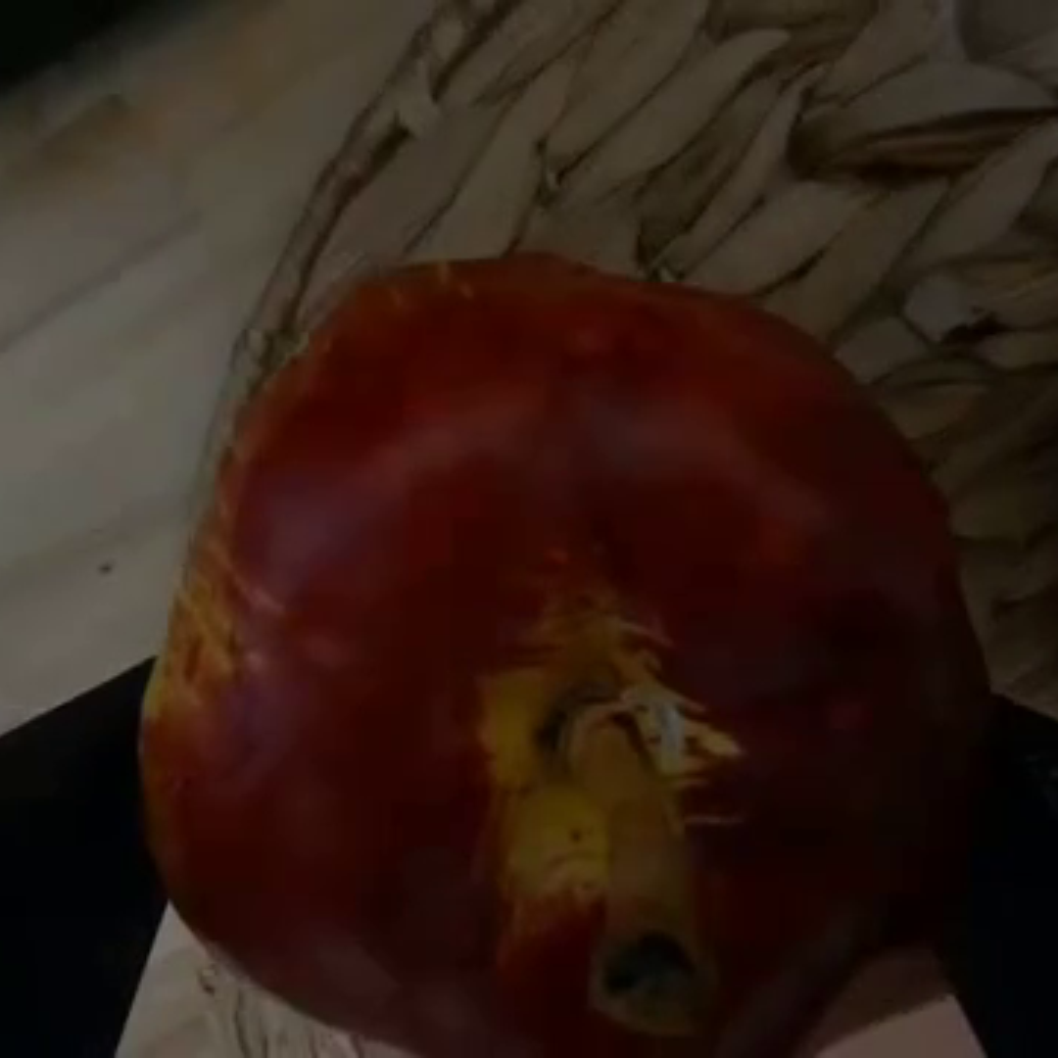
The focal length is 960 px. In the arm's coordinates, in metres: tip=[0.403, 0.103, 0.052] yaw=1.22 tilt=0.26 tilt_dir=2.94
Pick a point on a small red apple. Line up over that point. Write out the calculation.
Small red apple: at (565, 662)
Spot straight below the gripper: (544, 703)
Gap right in the image ≈ -0.001 m
Gap up in the image ≈ 0.015 m
Image right, in the arm's axes = (cos(yaw), sin(yaw)) = (cos(1.22), sin(1.22)) = (0.344, 0.939)
Image up, in the arm's axes = (-sin(yaw), cos(yaw)) = (-0.939, 0.344)
Move = gap right * image right + gap up * image up = -0.001 * (0.344, 0.939) + 0.015 * (-0.939, 0.344) = (-0.014, 0.004) m
New position = tip + move = (0.403, 0.103) + (-0.014, 0.004) = (0.389, 0.107) m
Length of the move = sqrt((-0.014)^2 + 0.004^2) = 0.015 m
Lined up before moving (within 0.02 m)? 0.015 < 0.02, so yes
